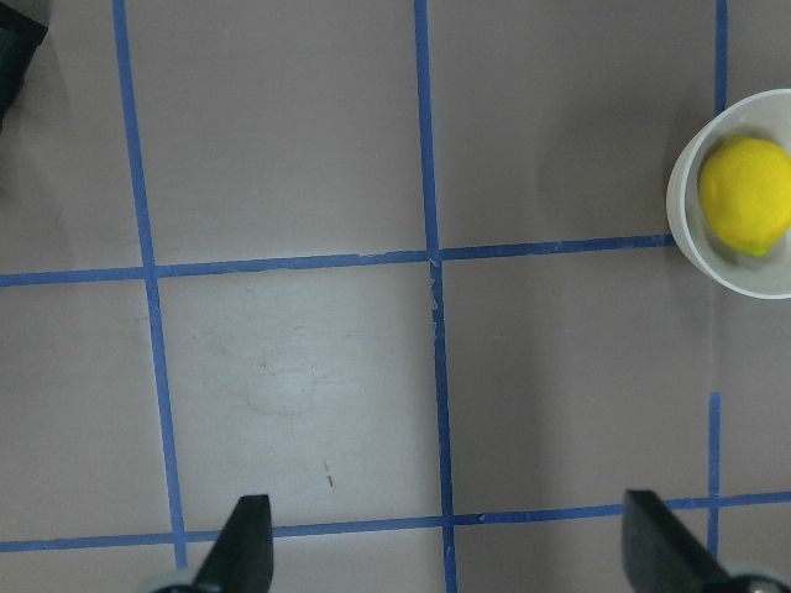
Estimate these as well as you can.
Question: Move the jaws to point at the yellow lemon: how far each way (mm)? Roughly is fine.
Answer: Right: 242 mm, up: 116 mm.

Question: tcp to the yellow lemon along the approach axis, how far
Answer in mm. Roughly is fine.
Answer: 279 mm.

